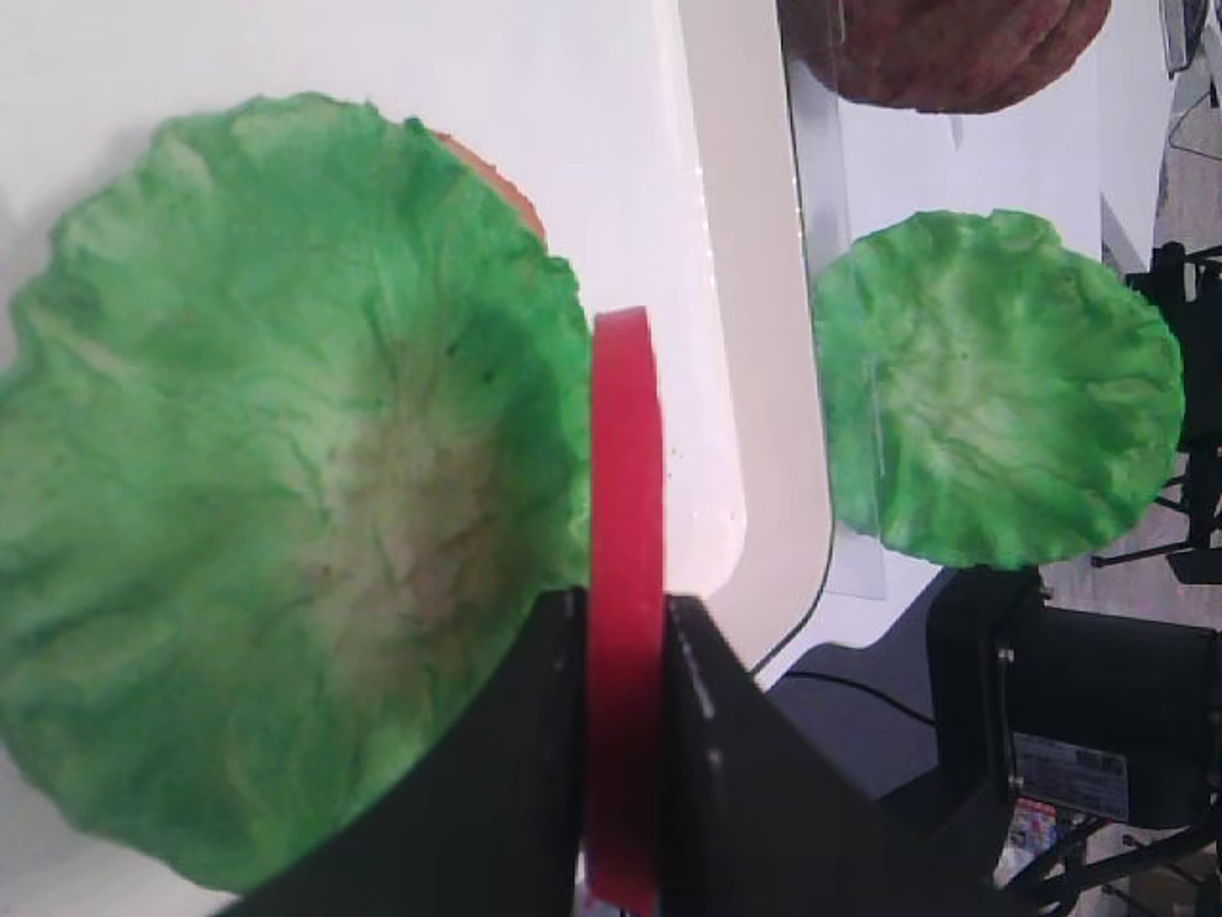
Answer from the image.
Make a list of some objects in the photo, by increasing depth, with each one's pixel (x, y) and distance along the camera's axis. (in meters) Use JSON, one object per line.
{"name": "green lettuce leaf", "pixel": [294, 404], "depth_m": 0.141}
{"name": "brown burger patty", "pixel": [965, 56], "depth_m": 0.239}
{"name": "white tray", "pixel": [650, 140], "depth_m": 0.241}
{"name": "green lettuce leaf", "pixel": [993, 394], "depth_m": 0.293}

